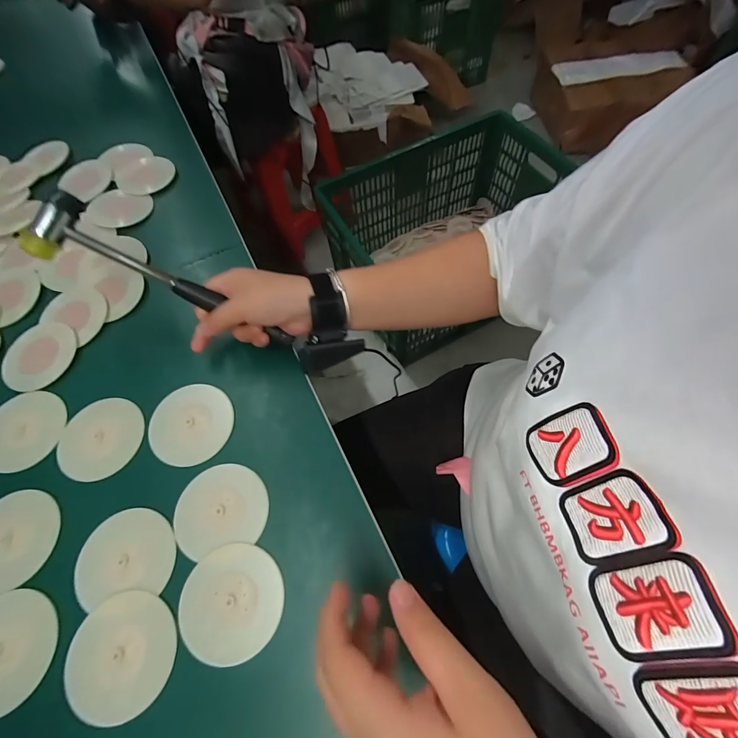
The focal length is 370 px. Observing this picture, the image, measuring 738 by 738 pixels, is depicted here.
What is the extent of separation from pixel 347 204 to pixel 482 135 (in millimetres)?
470

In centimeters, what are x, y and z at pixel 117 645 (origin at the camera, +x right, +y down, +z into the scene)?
(-20.4, 22.4, 30.3)

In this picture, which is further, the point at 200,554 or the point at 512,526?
the point at 200,554

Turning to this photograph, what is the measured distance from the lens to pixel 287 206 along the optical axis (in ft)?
4.108

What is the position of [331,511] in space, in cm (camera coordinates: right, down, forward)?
(-3.5, 13.4, 35.0)

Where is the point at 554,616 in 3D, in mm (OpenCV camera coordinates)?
(120, 160, 239)

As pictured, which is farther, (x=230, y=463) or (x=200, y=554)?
(x=230, y=463)

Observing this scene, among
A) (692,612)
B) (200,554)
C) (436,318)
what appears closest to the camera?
(692,612)

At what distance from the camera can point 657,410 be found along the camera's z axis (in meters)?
0.183

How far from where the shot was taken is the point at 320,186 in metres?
1.011

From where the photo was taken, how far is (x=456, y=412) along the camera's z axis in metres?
0.528

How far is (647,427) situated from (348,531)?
253 mm

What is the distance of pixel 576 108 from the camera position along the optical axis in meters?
1.341

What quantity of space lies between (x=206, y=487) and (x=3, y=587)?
0.601 ft

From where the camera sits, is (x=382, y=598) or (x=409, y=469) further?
(x=409, y=469)

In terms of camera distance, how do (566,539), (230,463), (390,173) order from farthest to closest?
(390,173) → (230,463) → (566,539)

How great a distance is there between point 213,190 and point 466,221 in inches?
37.61

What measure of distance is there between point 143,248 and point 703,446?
59.5 centimetres

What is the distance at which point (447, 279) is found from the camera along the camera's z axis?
0.392m

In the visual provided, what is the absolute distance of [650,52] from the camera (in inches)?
55.18

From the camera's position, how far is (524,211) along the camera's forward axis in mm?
338

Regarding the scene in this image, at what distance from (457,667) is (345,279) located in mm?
314

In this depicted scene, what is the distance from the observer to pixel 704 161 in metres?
0.189
